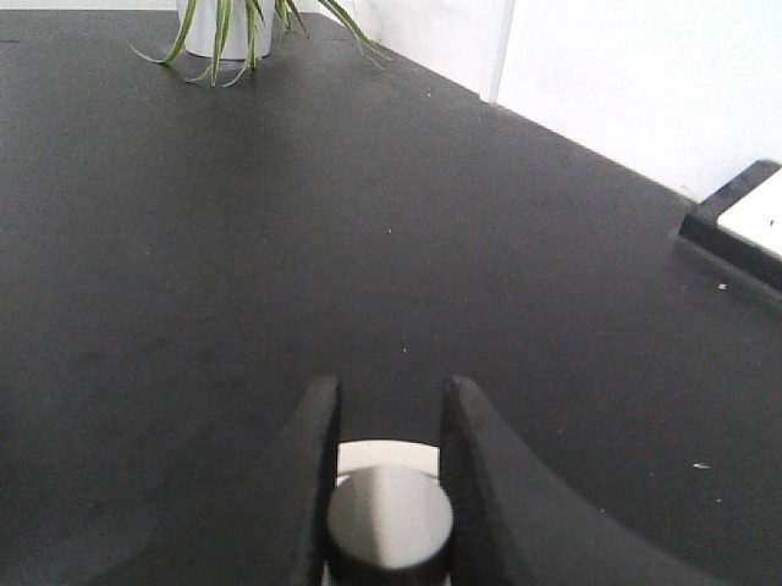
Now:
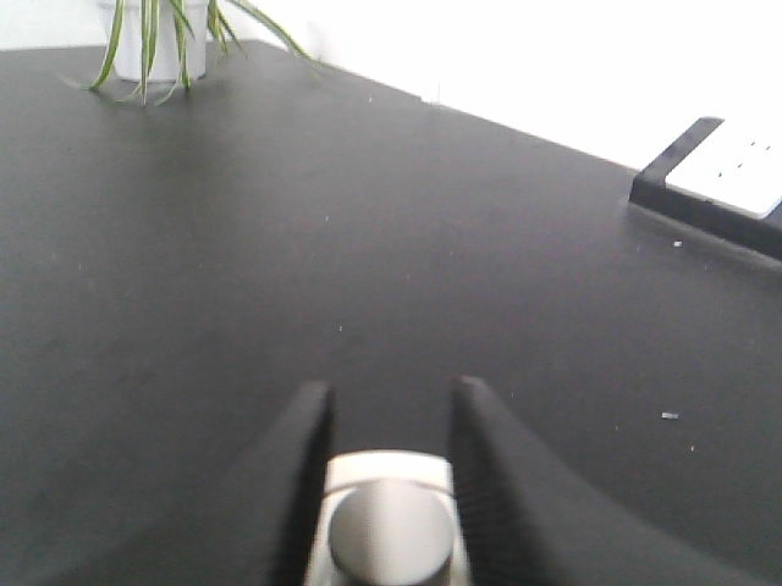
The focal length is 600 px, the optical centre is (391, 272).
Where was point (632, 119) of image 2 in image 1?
[690, 148]
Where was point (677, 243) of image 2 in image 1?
[722, 286]
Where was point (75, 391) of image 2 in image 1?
[176, 390]
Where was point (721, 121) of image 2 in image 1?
[778, 167]
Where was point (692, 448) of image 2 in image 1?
[718, 501]
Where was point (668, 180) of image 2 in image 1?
[720, 221]
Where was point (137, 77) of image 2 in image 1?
[207, 55]
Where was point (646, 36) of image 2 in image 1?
[715, 69]
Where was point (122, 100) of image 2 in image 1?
[194, 80]
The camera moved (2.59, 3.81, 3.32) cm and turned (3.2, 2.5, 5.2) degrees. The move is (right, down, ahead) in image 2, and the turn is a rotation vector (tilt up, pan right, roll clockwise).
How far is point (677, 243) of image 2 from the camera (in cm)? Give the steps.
In image 1: (722, 286)
Lens distortion: small
With the camera's turn undone = (722, 286) rotated by (-3.2, -2.5, -5.2) degrees = (691, 291)
Shift in y = 291 − 243 = 48 px
Pixels from centre = 291 − 272 = 19 px
Depth = (focal length × move down − pixels from centre × move ahead) ÷ shift = (600 × 3.81 − 19 × 3.32) ÷ 48 = (2286 − 63.08) ÷ 48 = 2222.92 ÷ 48 = 46.3 cm
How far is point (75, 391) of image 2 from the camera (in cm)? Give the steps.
In image 1: (176, 390)
Lens distortion: small
With the camera's turn undone = (176, 390) rotated by (-3.2, -2.5, -5.2) degrees = (156, 448)
Shift in x = 156 − 75 = 81 px
Pixels from centre = 156 − 391 = -235 px
Depth = (focal length × move right − pixels from centre × move ahead) ÷ shift = (600 × 2.59 − (-235) × 3.32) ÷ 81 = (1554 − (-780.2)) ÷ 81 = 2334.2 ÷ 81 = 28.8 cm
